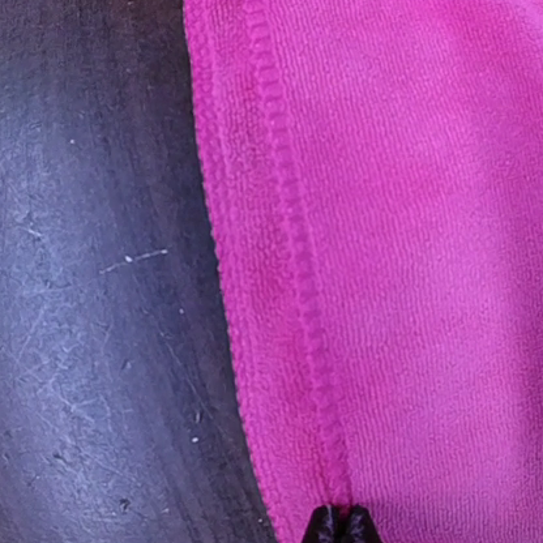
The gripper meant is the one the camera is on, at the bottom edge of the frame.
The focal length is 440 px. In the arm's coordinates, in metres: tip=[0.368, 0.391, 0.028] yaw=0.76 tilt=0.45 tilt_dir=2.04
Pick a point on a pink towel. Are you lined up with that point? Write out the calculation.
Pink towel: pixel (454, 174)
Going straight down, the gripper lands at: (340, 516)
Gap right in the picture ≈ 0.028 m
Gap up in the picture ≈ 0.081 m
Picture right, in the arm's axes = (cos(yaw), sin(yaw)) = (cos(0.76), sin(0.76)) = (0.725, 0.689)
Picture up, in the arm's axes = (-sin(yaw), cos(yaw)) = (-0.689, 0.725)
Move = gap right × picture right + gap up × picture up = 0.028 × (0.725, 0.689) + 0.081 × (-0.689, 0.725) = (-0.036, 0.078) m
Target = tip + move = (0.368, 0.391) + (-0.036, 0.078) = (0.332, 0.469) m
Length of the move = √((-0.036)² + 0.078²) = 0.086 m
Lined up (within 0.02 m)? 0.086 ≥ 0.02, so no
